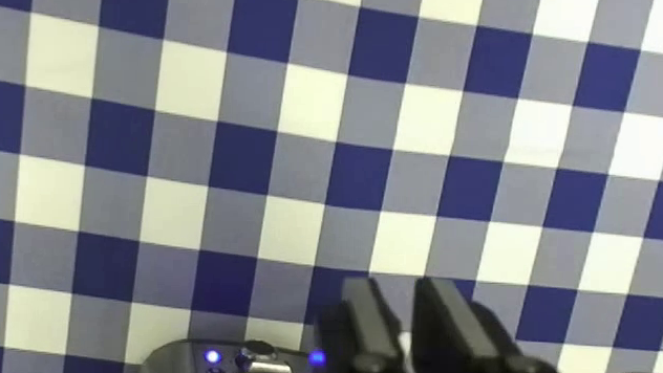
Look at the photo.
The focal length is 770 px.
what is distance of the spot at (162, 135) to the camera
Measure in cm.

approx. 47.9 cm

Quick sanity check: the spot at (458, 207) more than 100 cm out from the camera? Answer yes or no.

no

i need the depth for the spot at (273, 181)
Measure in cm.

approx. 50.0 cm

Check whether the distance from the camera to the spot at (367, 250) exceeds 99 cm. Answer yes or no.

no

Report the depth value at the spot at (101, 265). Measure in cm.

approx. 48.5 cm

